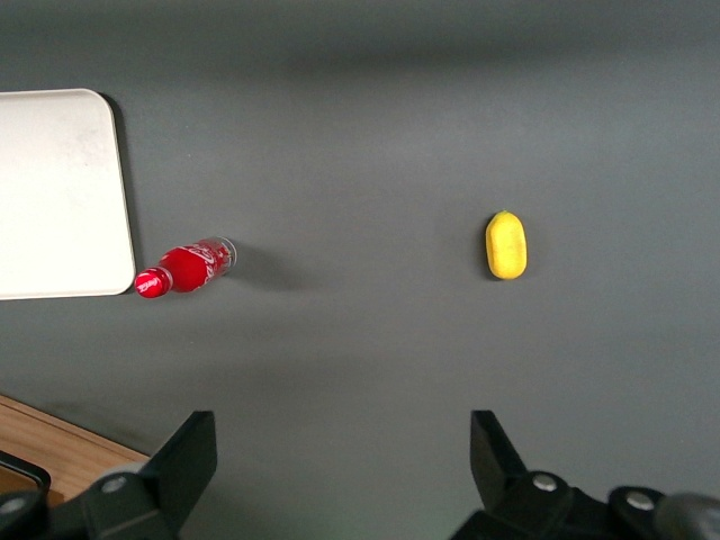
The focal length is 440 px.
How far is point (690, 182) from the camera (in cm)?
56.9
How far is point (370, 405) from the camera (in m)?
0.624
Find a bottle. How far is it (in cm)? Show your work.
Position in the image: (194, 264)
Edge pixels: (178, 246), (192, 289)
Size in the image = √((192 − 178)² + (289 − 246)²) = 45 px
Actual size ≈ 5.1 cm
Distance from the camera = focal length × actual size / size in the image = 440 × 5.1 / 45 = 49.9 cm
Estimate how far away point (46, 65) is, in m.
0.547
